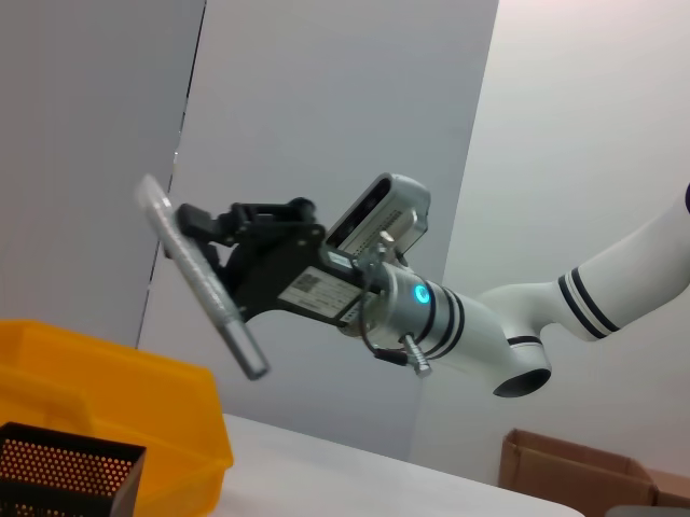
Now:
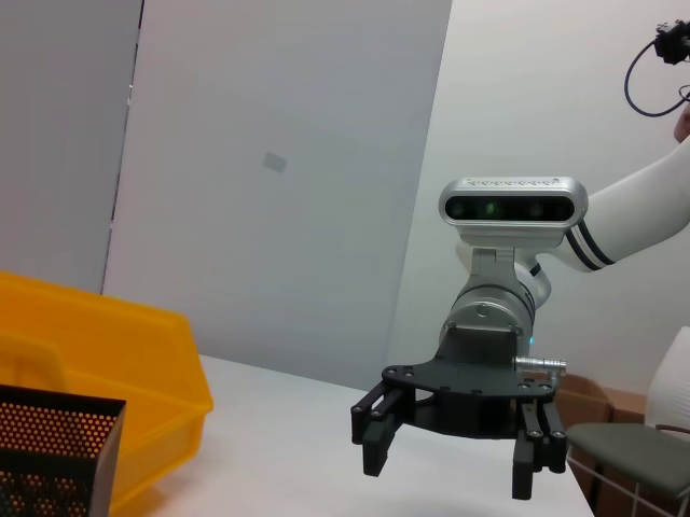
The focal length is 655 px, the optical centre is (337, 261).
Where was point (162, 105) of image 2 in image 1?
[202, 172]
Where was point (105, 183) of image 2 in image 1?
[145, 244]
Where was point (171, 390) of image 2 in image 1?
[193, 443]
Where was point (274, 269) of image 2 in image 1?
[303, 331]
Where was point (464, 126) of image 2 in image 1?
[499, 197]
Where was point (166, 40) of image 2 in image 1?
[209, 113]
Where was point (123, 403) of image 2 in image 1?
[143, 449]
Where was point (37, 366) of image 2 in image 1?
[66, 412]
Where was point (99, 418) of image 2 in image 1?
[120, 463]
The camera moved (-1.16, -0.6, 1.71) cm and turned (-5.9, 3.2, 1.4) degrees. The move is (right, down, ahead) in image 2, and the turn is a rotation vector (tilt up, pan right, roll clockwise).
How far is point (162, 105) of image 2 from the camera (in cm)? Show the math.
Match in image 1: (202, 172)
Lens distortion: small
Without the rotation = (202, 172) rotated by (5.9, -3.2, -1.4) degrees = (157, 104)
Parallax in x = 157 − 162 = -5 px, too small to triangulate
Estimated depth ≈ 87.2 cm
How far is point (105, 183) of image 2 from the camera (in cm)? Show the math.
Match in image 1: (145, 244)
Lens distortion: small
Without the rotation = (145, 244) rotated by (5.9, -3.2, -1.4) degrees = (102, 180)
Parallax in x = 102 − 105 = -3 px, too small to triangulate
Estimated depth ≈ 84.6 cm
